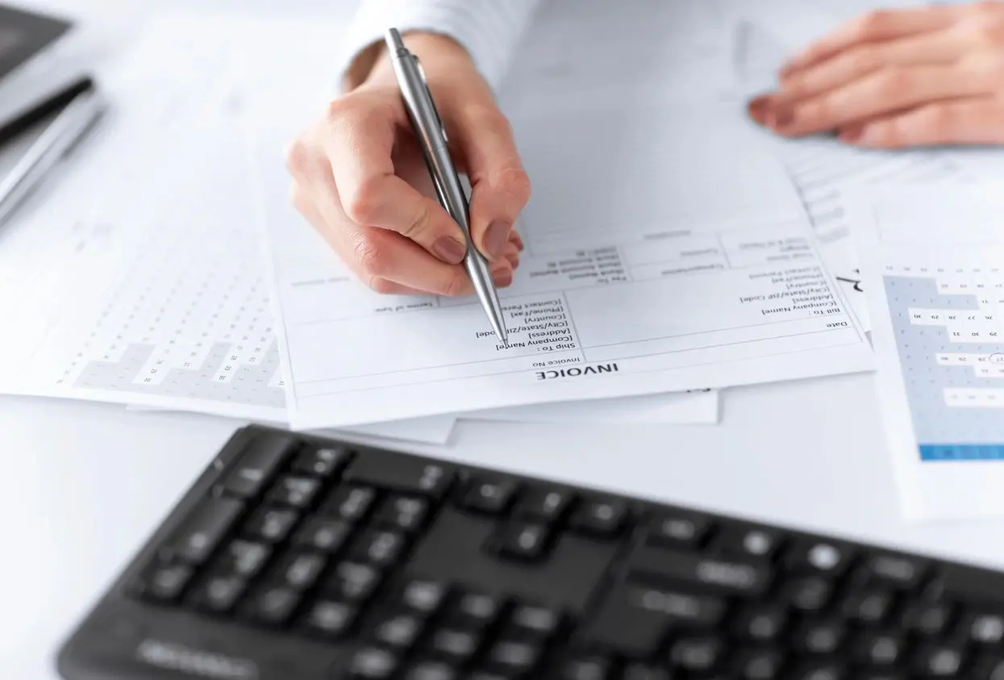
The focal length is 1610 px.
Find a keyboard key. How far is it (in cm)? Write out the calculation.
Position in the image: (701, 570)
Edge pixels: (631, 560), (770, 581)
Size in pixels = sqrt((770 - 631)^2 + (581 - 560)^2) = 141 px
True size ≈ 4.1 cm
Distance from the camera = focal length * true size / size in pixels = 1610 * 4.1 / 141 = 46.8 cm
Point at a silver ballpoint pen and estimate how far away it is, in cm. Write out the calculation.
Position in the image: (442, 170)
Edge pixels: (390, 28), (505, 341)
Size in pixels = sqrt((505 - 390)^2 + (341 - 28)^2) = 333 px
True size ≈ 12.4 cm
Distance from the camera = focal length * true size / size in pixels = 1610 * 12.4 / 333 = 60.0 cm
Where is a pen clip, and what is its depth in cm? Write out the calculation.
Position in the image: (430, 98)
Edge pixels: (413, 53), (447, 143)
Size in pixels = sqrt((447 - 413)^2 + (143 - 53)^2) = 96 px
True size ≈ 3.6 cm
Distance from the camera = focal length * true size / size in pixels = 1610 * 3.6 / 96 = 60.4 cm
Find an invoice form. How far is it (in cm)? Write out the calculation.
Position in the image: (586, 277)
Edge pixels: (280, 332), (812, 242)
Size in pixels = sqrt((812 - 280)^2 + (332 - 242)^2) = 540 px
True size ≈ 20.1 cm
Distance from the camera = focal length * true size / size in pixels = 1610 * 20.1 / 540 = 59.9 cm
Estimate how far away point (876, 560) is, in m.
0.466
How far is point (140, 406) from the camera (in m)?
0.566
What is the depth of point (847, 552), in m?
0.469
